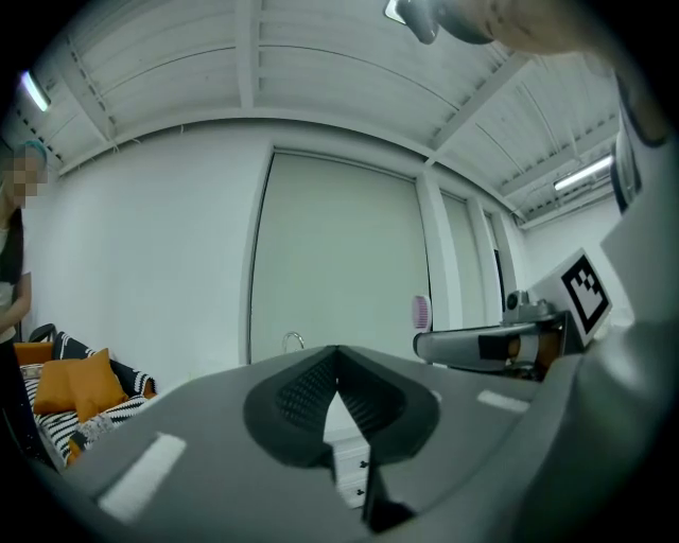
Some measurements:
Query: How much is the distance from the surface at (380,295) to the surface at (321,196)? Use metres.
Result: 1.0
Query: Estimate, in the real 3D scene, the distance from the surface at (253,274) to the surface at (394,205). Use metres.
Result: 1.4
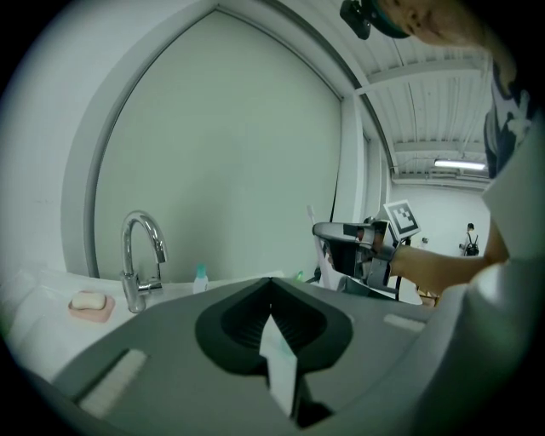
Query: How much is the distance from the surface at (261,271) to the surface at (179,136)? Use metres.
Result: 0.8
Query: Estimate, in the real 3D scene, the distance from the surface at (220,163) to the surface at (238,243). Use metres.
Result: 0.4
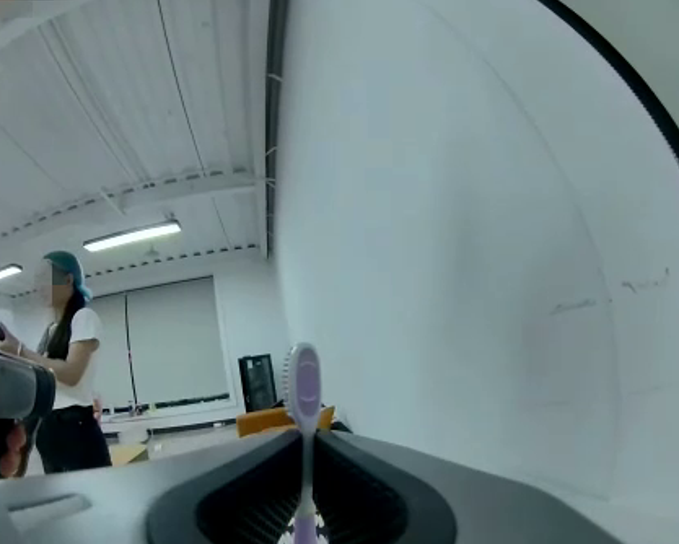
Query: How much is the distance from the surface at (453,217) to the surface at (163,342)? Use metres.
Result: 4.5
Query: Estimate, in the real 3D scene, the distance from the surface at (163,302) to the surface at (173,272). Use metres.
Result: 0.5
